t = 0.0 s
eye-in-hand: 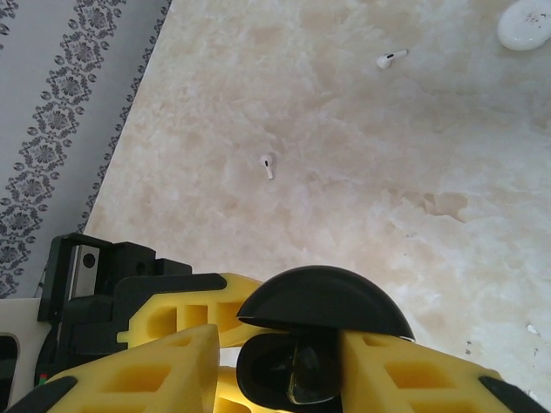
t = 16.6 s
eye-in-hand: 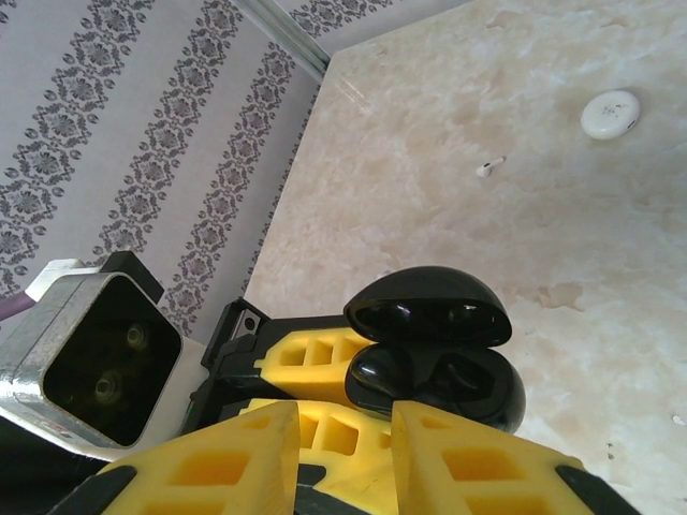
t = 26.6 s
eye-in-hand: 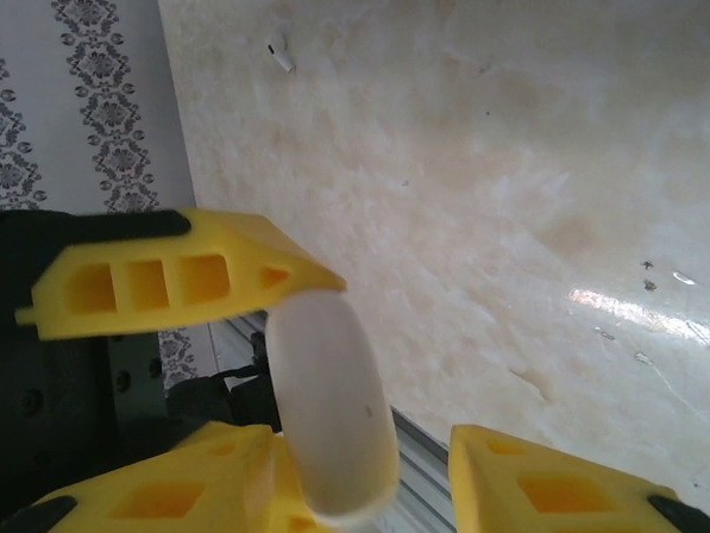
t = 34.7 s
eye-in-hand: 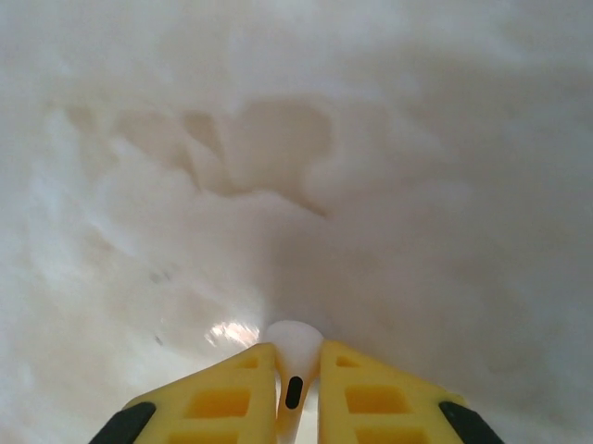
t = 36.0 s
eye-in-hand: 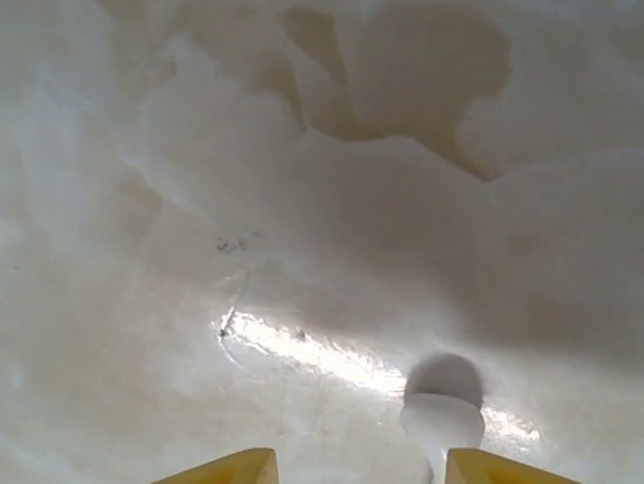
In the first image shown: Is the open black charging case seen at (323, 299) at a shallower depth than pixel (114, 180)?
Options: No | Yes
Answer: Yes
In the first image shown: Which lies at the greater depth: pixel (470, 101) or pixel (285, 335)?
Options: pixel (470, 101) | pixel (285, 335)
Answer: pixel (470, 101)
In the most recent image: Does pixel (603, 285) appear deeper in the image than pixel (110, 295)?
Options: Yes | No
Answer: No
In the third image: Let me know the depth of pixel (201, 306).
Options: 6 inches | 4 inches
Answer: 4 inches
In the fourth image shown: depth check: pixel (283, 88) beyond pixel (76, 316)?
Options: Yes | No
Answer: No
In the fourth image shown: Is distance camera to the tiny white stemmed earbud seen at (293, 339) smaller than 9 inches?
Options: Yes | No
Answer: Yes
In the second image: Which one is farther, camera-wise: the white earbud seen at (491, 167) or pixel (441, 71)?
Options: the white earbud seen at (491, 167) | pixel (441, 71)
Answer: pixel (441, 71)
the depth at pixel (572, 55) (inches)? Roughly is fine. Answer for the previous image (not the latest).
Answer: 3 inches
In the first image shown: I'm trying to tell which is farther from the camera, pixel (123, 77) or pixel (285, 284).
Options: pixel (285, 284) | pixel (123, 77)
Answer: pixel (123, 77)
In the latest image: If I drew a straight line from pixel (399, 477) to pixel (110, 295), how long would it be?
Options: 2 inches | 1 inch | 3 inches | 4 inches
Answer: 3 inches
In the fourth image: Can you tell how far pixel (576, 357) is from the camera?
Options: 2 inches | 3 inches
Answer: 3 inches
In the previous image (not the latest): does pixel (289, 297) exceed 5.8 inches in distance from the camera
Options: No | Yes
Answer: No
